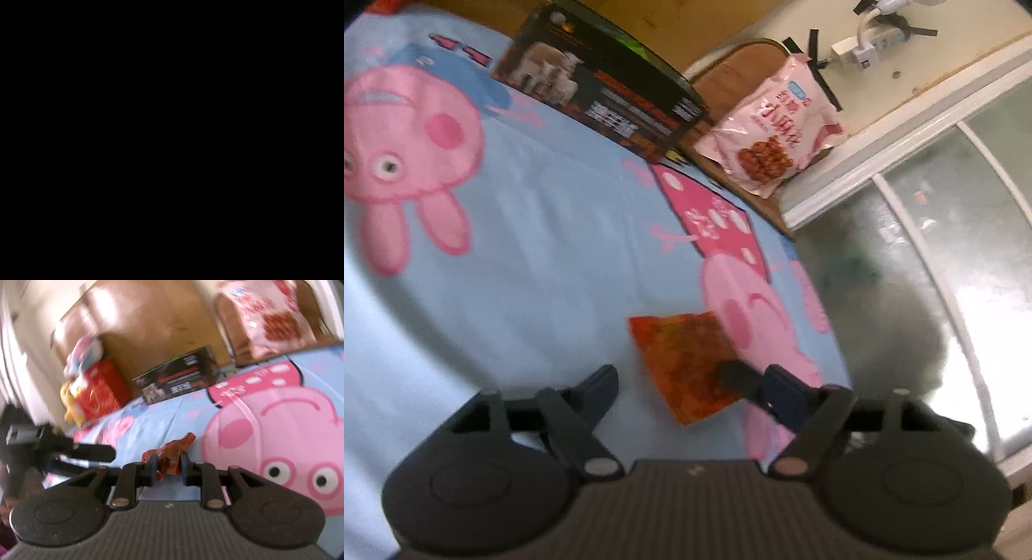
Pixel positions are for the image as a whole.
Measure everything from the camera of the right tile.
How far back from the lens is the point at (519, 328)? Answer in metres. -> 0.129
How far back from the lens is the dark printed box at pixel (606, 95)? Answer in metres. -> 0.237
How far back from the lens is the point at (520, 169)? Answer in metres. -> 0.170
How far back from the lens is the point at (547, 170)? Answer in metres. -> 0.189
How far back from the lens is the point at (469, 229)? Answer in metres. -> 0.126
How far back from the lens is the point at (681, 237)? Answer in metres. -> 0.283
